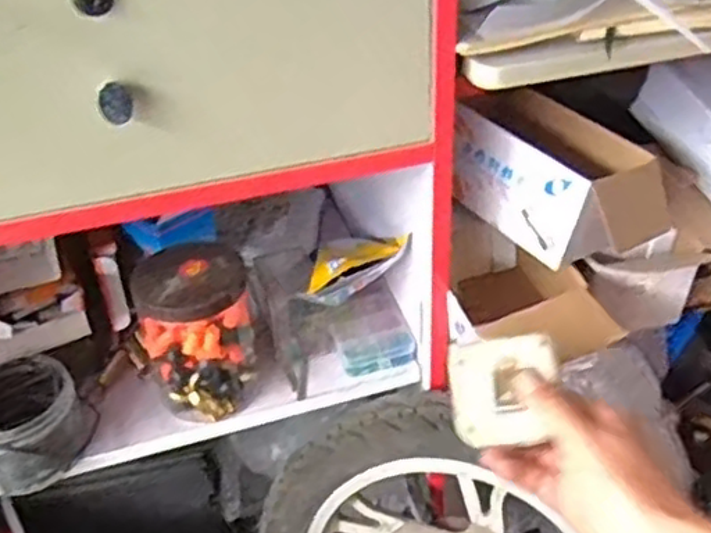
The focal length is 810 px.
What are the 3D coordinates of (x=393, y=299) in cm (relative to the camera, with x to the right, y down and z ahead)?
(3.6, 2.8, 74.8)

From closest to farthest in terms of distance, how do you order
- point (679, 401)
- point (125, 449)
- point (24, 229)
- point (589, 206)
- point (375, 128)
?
point (24, 229)
point (589, 206)
point (125, 449)
point (375, 128)
point (679, 401)

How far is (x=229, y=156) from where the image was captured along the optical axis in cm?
74.3

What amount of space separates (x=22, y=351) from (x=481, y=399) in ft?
1.173

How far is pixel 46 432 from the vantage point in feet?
2.006

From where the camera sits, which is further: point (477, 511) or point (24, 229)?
point (477, 511)

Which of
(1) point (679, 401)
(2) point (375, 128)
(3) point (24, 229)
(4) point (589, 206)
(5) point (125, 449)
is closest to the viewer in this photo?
(3) point (24, 229)

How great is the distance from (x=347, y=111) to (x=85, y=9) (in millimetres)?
345

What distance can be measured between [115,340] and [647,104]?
0.561m

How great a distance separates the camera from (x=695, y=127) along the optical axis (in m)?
0.746

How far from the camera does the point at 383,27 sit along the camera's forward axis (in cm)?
72.1

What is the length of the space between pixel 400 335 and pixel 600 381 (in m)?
0.226

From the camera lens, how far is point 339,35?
2.373 ft

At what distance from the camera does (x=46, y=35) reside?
17.26 inches

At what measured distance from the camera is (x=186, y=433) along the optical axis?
0.662m

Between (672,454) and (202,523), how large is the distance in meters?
0.498

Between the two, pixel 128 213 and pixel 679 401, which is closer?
pixel 128 213

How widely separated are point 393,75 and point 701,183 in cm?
30.7

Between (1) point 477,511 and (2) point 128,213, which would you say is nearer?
(2) point 128,213

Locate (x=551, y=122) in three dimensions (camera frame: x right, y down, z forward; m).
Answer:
(0.170, -0.125, 0.687)

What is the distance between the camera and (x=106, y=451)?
0.654 m

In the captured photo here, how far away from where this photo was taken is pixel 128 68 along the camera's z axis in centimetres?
46.4

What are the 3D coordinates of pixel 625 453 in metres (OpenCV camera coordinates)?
(0.144, 0.098, 0.434)
